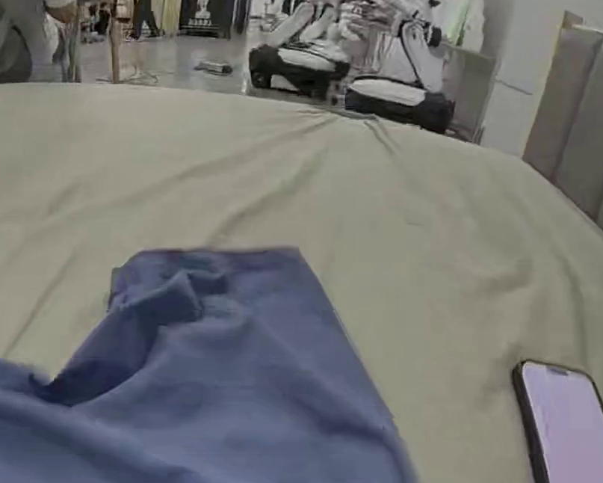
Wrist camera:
(1) I want to know how far pixel (431, 370) is from the camera. (Unit: centimetres)
Solution: 27
(2) From the camera's point of view, is pixel (77, 60) more than 60cm away?
Solution: Yep.
(3) From the camera, how far is pixel (33, 474)? (Unit: centimetres)
Solution: 14
